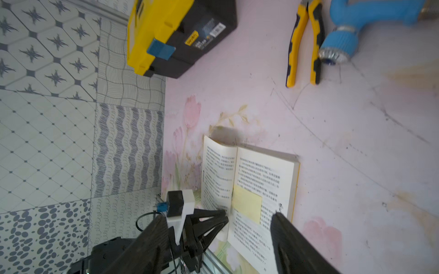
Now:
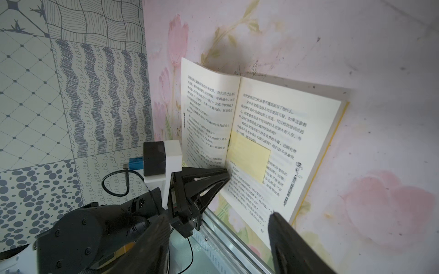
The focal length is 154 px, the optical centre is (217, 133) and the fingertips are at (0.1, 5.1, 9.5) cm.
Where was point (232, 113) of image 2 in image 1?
[233, 171]
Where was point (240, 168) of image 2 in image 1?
[242, 215]
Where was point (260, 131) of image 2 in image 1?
[253, 183]
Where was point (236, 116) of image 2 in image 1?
[236, 173]
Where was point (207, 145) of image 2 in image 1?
[216, 194]
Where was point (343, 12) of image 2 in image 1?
[289, 125]
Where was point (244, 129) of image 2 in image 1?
[243, 182]
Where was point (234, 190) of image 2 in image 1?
[239, 235]
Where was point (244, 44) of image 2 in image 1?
[239, 127]
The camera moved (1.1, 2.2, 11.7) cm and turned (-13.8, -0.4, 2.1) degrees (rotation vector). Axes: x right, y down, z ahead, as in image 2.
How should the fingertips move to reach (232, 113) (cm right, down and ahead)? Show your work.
Match in image 1: (233, 171)
Lens distortion: small, but non-square pixels can throw off triangulation
Estimated depth ≈ 23.8 cm
Right of the camera ≈ 2.4 cm
Down from the camera ≈ -2.9 cm
Offset = (right, down, depth) − fingertips = (2.4, -2.9, 23.8) − (0.1, 5.1, 9.5) = (2.3, -8.0, 14.3) cm
Between the fingers? no
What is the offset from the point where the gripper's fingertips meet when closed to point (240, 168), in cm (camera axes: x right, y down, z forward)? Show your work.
Match in image 1: (242, 215)
Lens distortion: small
With the camera's turn undone = (242, 215) rotated by (13.8, 0.4, -2.1) degrees = (243, 171)
Shift in x = 243 − 240 = 3 px, too small to triangulate
Estimated depth ≈ 26.2 cm
Right of the camera ≈ 3.9 cm
Down from the camera ≈ 5.6 cm
Offset = (right, down, depth) − fingertips = (3.9, 5.6, 26.2) − (0.1, 5.1, 9.5) = (3.8, 0.5, 16.7) cm
Between the fingers? no
